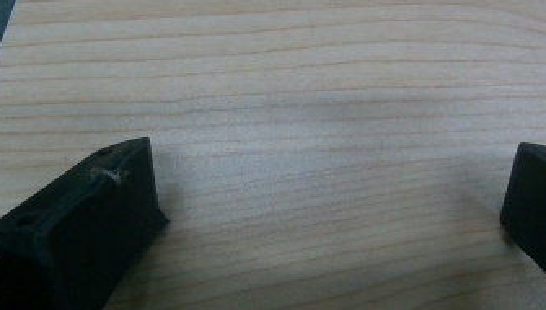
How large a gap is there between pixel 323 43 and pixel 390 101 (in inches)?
1.23

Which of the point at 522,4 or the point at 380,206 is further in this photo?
the point at 522,4

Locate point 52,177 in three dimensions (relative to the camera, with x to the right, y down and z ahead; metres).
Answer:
(-0.063, 0.006, 0.106)

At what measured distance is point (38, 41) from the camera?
12.7cm

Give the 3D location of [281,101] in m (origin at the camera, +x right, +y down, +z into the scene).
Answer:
(0.003, -0.017, 0.112)

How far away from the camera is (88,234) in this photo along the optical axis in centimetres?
6.4

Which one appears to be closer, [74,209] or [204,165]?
[74,209]

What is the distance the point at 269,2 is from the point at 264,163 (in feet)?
0.208

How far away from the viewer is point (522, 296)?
0.085 m

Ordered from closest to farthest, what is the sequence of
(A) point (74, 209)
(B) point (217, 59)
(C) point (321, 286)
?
(A) point (74, 209) < (C) point (321, 286) < (B) point (217, 59)

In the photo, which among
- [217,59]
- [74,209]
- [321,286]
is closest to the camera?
[74,209]

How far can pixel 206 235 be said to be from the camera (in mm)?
97

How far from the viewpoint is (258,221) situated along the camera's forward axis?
0.321ft

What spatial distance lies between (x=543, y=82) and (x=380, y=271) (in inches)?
3.28

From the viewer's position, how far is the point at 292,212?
3.86 inches

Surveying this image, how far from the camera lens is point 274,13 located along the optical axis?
0.126 m

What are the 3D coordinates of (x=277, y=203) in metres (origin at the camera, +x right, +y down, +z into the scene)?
(0.002, 0.013, 0.099)

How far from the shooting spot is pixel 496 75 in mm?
111

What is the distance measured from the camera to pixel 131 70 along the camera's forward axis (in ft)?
0.393

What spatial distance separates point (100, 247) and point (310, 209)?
52 millimetres

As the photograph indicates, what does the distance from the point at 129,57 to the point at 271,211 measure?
0.237ft

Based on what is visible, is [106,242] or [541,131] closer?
[106,242]
